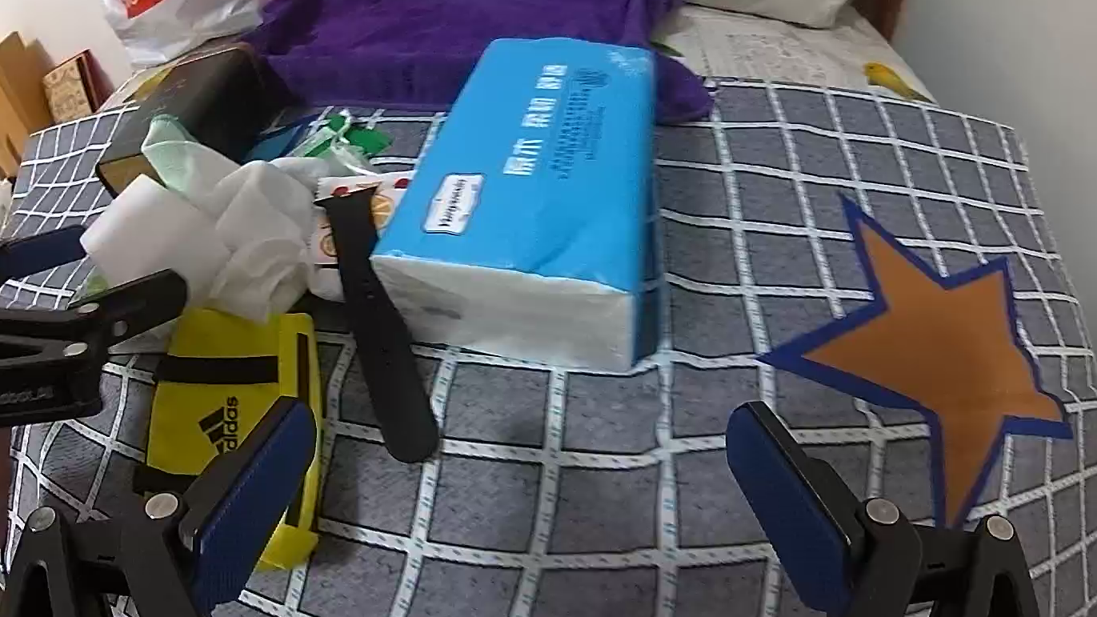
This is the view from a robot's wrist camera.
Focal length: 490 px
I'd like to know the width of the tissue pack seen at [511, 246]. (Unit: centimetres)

Approx. 8.5 centimeters.

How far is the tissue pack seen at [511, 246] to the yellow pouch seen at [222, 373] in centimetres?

Approx. 12.5 centimeters.

